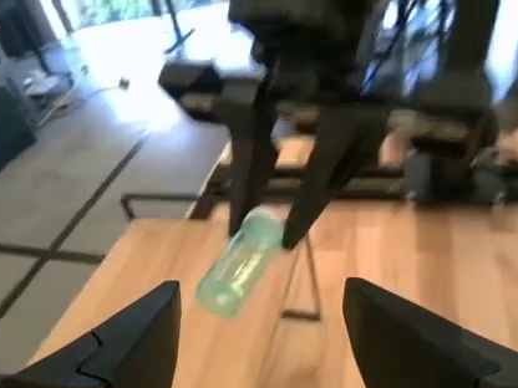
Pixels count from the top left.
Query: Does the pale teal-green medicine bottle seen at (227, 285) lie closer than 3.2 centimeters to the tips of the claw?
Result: No
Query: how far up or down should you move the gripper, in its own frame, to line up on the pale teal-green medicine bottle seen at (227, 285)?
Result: 3.3 centimeters down
